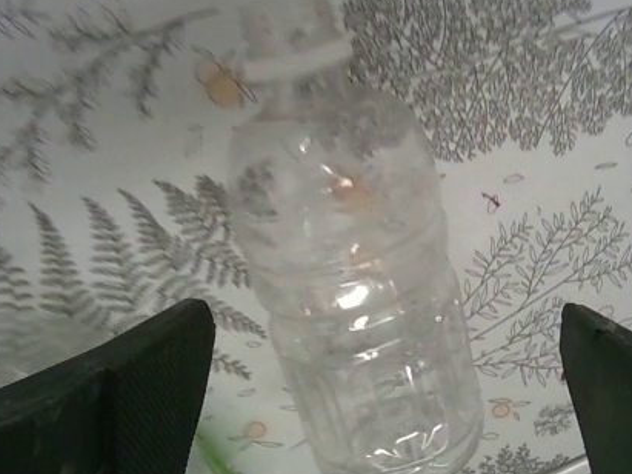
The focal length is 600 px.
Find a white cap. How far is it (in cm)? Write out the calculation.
Position in the image: (294, 37)
Endpoints: (248, 44), (335, 25)
Span in pixels = √((335 - 248)² + (44 - 25)²) = 89 px
Physical span ≈ 2.9 cm
Distance = focal length × physical span / span in pixels = 600 × 2.9 / 89 = 19.6 cm
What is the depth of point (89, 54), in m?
0.193
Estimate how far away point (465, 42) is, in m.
0.207
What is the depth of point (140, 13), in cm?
19.1
